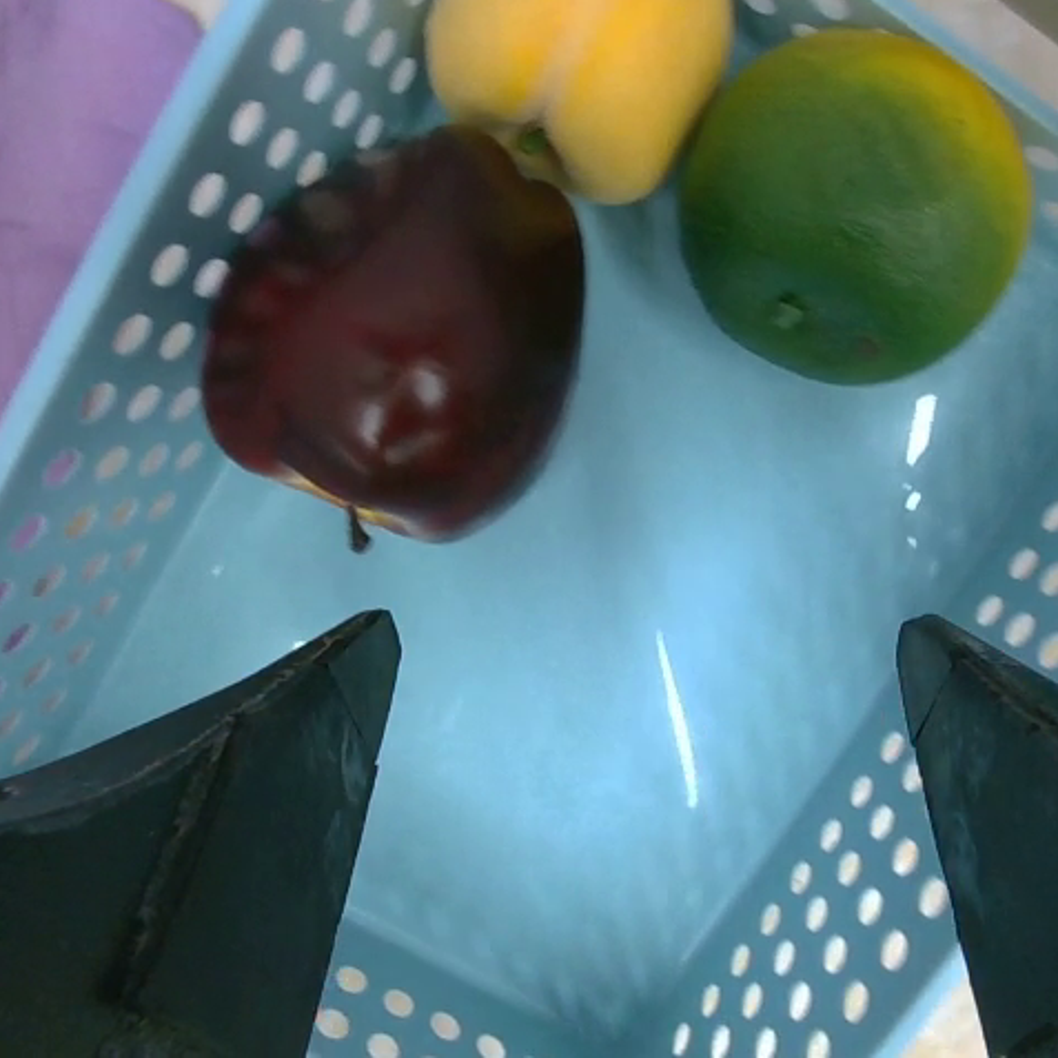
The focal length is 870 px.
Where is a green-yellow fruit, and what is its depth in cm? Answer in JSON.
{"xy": [857, 182], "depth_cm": 16.5}
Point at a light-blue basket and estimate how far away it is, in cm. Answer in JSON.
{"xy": [648, 841], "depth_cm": 25.5}
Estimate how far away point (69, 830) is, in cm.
6.7
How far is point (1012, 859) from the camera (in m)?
0.103
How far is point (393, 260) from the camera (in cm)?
16.4
